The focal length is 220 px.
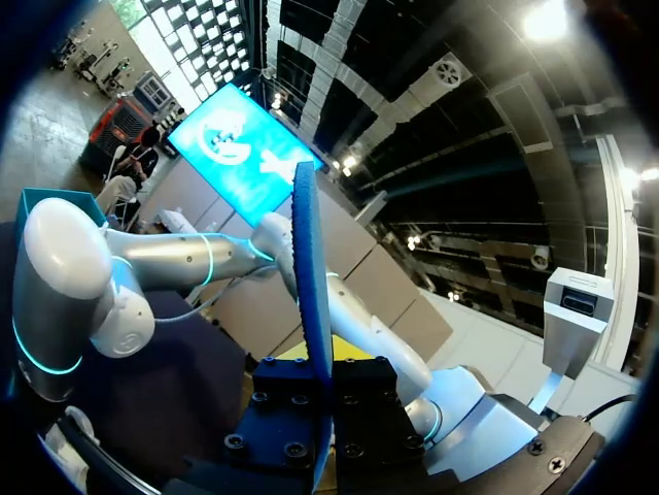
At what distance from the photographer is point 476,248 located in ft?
16.853

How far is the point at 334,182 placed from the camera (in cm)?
726.7

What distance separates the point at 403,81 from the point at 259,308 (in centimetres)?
470.2

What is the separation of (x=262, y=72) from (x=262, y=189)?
7.120m

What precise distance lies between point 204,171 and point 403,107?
4355 mm

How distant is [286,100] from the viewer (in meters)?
6.234

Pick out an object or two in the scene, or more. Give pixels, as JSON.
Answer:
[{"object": "insole", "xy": [311, 278]}]

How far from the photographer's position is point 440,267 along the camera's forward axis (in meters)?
6.705

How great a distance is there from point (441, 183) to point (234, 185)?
486.5 centimetres

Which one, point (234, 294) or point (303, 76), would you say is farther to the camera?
point (303, 76)

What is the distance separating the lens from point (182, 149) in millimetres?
1163

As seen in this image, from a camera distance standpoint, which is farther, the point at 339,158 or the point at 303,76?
the point at 339,158

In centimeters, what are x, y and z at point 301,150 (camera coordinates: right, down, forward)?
(-18.4, -70.5, 137.7)

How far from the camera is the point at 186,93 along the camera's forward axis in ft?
13.577

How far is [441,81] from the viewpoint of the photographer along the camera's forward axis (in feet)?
8.554

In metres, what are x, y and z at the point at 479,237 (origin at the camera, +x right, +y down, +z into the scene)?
(4.113, -0.404, 4.878)

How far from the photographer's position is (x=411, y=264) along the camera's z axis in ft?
24.577

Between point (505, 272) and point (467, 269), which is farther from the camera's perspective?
point (467, 269)
